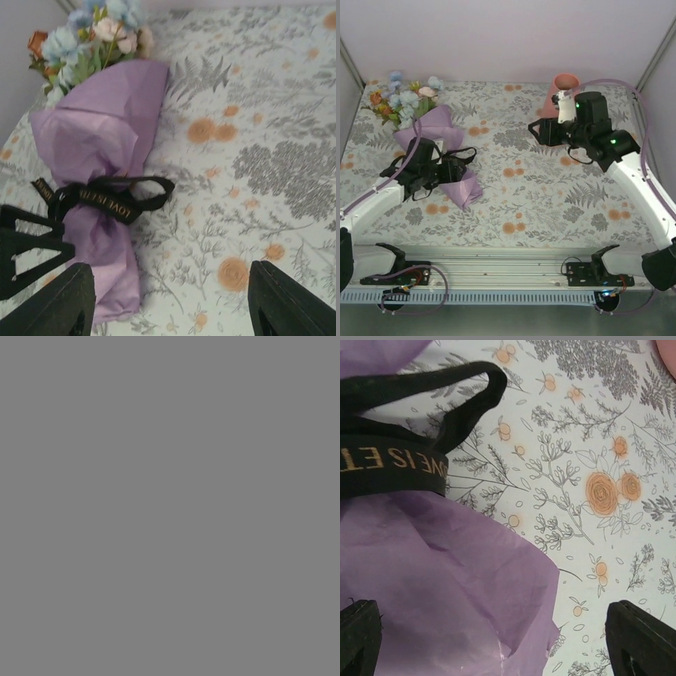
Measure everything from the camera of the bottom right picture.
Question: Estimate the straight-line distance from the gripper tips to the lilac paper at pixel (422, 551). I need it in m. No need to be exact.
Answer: 0.04

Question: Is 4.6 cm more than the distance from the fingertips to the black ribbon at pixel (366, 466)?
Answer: No.

